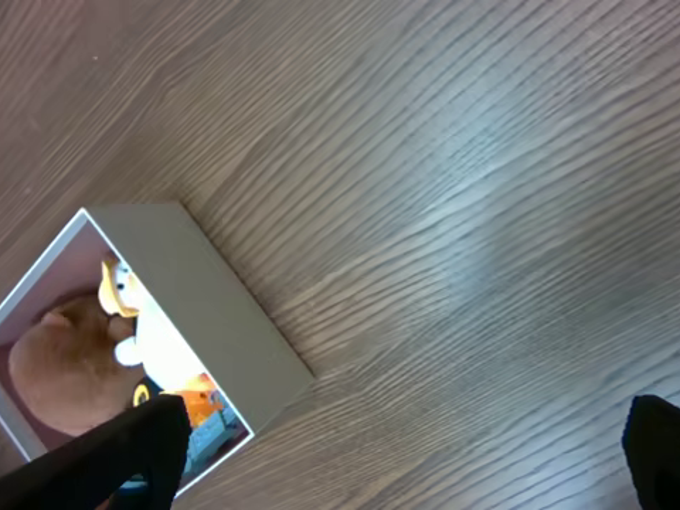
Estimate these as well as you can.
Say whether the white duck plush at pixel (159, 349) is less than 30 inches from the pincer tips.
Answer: yes
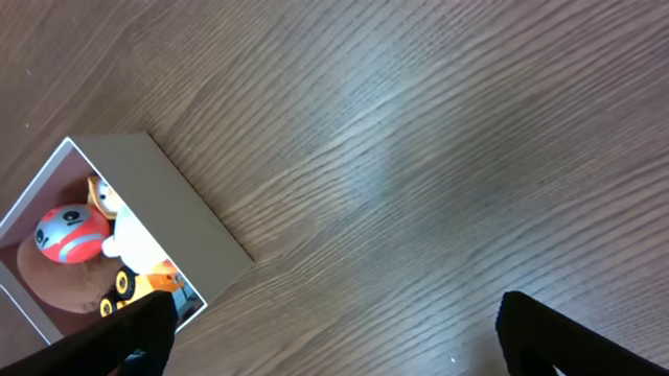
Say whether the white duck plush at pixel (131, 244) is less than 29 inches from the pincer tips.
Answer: yes
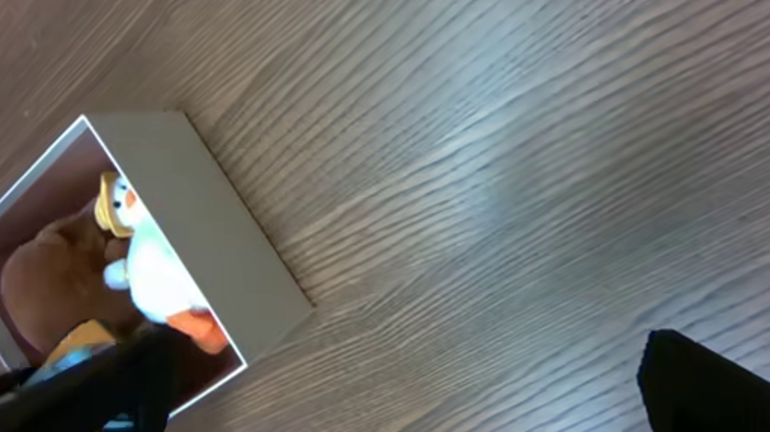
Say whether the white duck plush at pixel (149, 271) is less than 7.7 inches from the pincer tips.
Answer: no
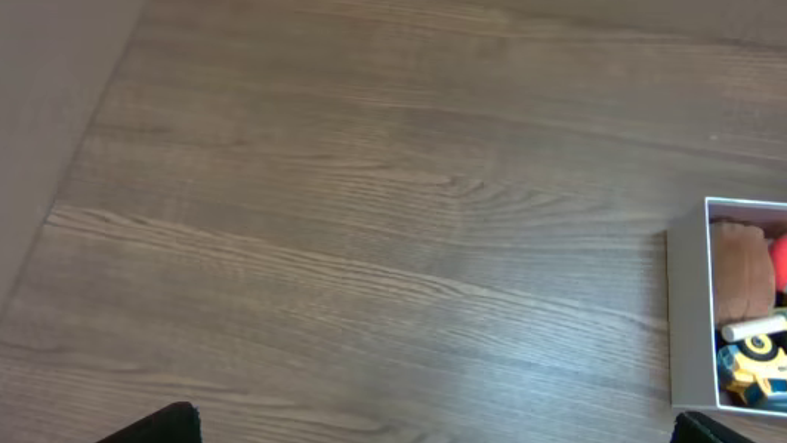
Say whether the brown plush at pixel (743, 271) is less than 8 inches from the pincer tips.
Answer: no
